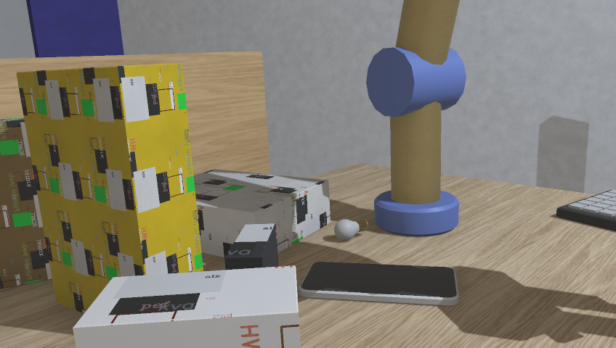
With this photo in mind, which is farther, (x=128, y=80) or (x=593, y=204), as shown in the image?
(x=593, y=204)

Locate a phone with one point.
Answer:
(381, 283)

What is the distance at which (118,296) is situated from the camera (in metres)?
0.320

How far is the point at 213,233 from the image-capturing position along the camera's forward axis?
0.572 metres

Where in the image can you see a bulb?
[349, 228]

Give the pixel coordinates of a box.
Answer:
[111,175]

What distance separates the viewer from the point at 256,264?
0.363m

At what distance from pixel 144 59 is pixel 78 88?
0.652 m

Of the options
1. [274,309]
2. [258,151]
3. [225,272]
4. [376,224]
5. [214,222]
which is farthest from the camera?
[258,151]

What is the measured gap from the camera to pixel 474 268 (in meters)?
0.510

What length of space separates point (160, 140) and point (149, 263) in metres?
0.095

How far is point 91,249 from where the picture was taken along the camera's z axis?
1.389 ft

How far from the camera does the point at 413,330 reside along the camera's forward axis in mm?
401

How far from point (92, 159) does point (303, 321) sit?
0.706ft

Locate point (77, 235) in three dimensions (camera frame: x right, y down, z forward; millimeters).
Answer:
(-198, 53, 432)

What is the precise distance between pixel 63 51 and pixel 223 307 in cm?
171.9

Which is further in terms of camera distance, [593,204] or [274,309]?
[593,204]

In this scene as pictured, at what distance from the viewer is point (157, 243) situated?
1.290ft

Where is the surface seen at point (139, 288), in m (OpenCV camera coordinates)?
(-0.110, 0.075, 0.329)

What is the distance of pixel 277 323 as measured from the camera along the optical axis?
0.290m
